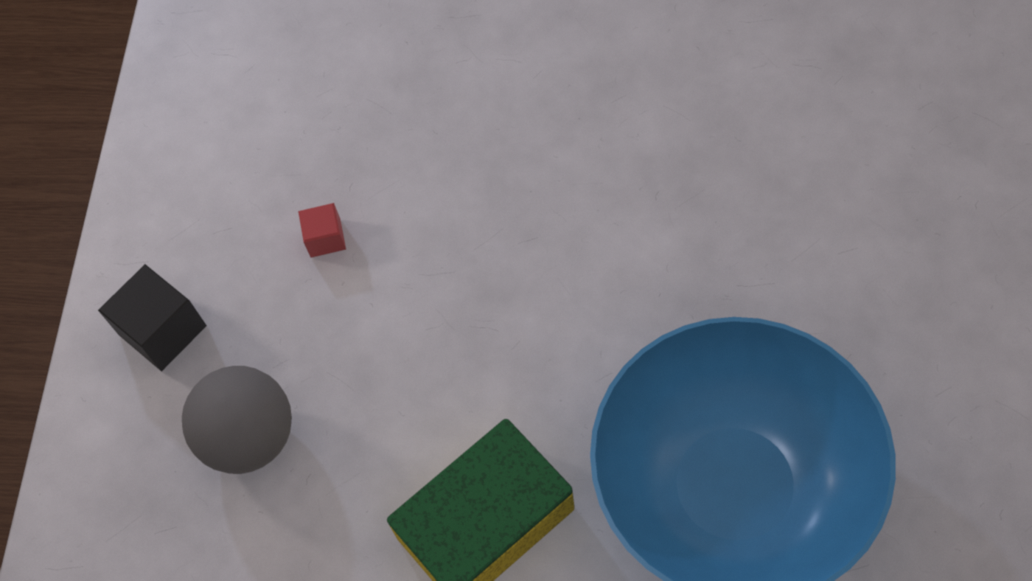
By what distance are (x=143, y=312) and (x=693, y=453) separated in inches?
14.13

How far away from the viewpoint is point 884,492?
76.9 cm

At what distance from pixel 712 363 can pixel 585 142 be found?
0.197 meters

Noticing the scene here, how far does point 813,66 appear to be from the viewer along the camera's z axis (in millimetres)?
960

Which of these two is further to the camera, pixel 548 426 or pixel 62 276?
pixel 62 276

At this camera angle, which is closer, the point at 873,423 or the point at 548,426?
the point at 873,423

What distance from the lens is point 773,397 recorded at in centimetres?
84.0

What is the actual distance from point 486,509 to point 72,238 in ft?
3.936

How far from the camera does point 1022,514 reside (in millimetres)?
811

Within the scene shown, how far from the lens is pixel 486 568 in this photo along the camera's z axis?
0.785 meters

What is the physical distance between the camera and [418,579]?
2.697ft

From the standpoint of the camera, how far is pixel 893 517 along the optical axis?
2.679ft

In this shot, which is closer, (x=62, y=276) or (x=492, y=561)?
(x=492, y=561)

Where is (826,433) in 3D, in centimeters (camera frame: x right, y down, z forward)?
(18.8, 8.7, 82.3)

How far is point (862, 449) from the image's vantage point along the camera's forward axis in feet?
2.630

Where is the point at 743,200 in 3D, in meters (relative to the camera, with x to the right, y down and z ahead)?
(0.154, -0.061, 0.918)

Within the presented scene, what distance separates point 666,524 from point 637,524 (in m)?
0.024

